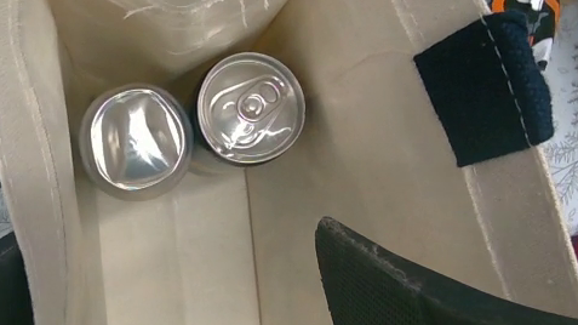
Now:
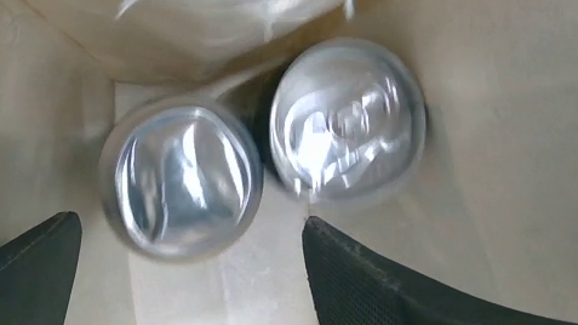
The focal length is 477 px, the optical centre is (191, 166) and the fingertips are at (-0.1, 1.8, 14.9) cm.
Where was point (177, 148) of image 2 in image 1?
[135, 114]
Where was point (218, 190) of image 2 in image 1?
[161, 146]
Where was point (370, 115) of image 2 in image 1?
[266, 101]
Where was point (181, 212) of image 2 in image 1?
[135, 160]
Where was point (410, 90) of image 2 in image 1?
[294, 87]
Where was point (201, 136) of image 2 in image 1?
[151, 107]
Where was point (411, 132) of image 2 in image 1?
[297, 114]
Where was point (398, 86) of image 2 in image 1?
[285, 83]
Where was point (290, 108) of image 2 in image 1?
[211, 94]
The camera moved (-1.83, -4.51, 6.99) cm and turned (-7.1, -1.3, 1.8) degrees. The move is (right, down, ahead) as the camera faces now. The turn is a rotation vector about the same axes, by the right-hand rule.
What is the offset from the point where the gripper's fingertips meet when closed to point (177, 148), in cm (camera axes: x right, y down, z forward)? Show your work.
In image 1: (135, 114)
Lens distortion: small
Corrected for the turn = (135, 114) rotated by (7.1, 1.3, -1.8) degrees = (142, 55)
Shift in y = 55 - 148 = -93 px
Pixels from centre = 55 - 166 = -111 px
Depth = (focal length × move down - pixels from centre × move ahead) / shift = (477 × (-4.51) - (-111) × 6.99) / (-93) = (-2151.27 - (-775.89)) / (-93) = -1375.38 / (-93) = 14.8 cm
Right of the camera = (x - centre x) × depth / focal length = (177 - 191) × 14.8 / 477 = -0.4 cm
Down from the camera = (y - centre y) × depth / focal length = (148 - 166) × 14.8 / 477 = -0.6 cm
From the fingertips = (right, down, depth) - fingertips = (-0.4, -0.6, 14.8) - (-0.1, 1.8, 14.9) = (-0.3, -2.4, -0.1) cm
Between the fingers? no
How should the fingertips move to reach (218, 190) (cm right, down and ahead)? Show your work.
In image 1: (161, 146)
Lens distortion: small
Corrected for the turn = (161, 146) rotated by (7.1, 1.3, -1.8) degrees = (170, 87)
Shift in y = 87 - 190 = -103 px
Pixels from centre = 87 - 166 = -79 px
Depth = (focal length × move down - pixels from centre × move ahead) / shift = (477 × (-4.51) - (-79) × 6.99) / (-103) = (-2151.27 - (-552.21)) / (-103) = -1599.06 / (-103) = 15.5 cm
Right of the camera = (x - centre x) × depth / focal length = (218 - 191) × 15.5 / 477 = 0.9 cm
Down from the camera = (y - centre y) × depth / focal length = (190 - 166) × 15.5 / 477 = 0.8 cm
From the fingertips = (right, down, depth) - fingertips = (0.9, 0.8, 15.5) - (-0.1, 1.8, 14.9) = (1.0, -1.0, 0.6) cm
Between the fingers? maybe
